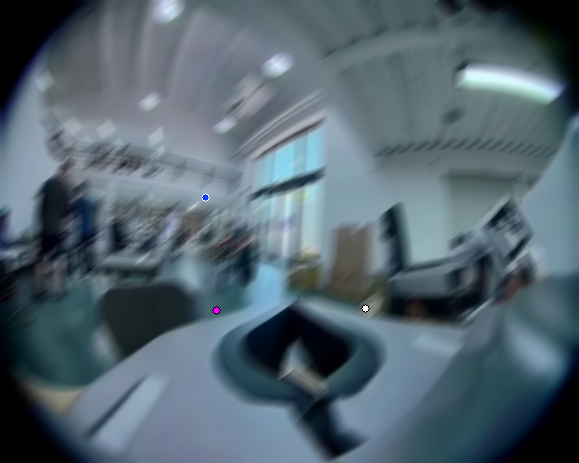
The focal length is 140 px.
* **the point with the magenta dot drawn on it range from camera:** 5ft.
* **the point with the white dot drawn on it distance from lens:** 6ft.
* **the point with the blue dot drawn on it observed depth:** 16ft.
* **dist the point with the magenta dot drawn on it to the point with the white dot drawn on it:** 7ft.
